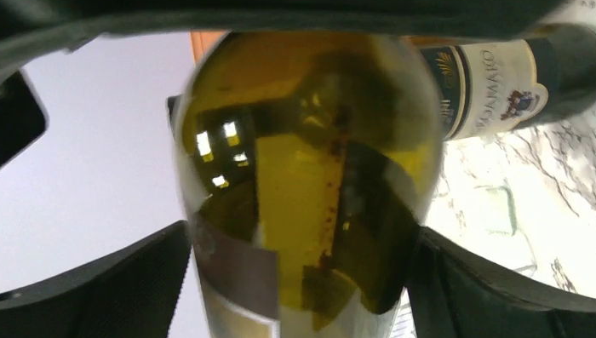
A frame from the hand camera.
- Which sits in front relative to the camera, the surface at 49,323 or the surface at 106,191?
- The surface at 49,323 is nearer the lens.
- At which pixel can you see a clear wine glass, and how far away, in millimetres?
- I can't tell, because I don't see any clear wine glass.
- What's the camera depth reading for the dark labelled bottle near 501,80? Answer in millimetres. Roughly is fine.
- Approximately 223 mm.
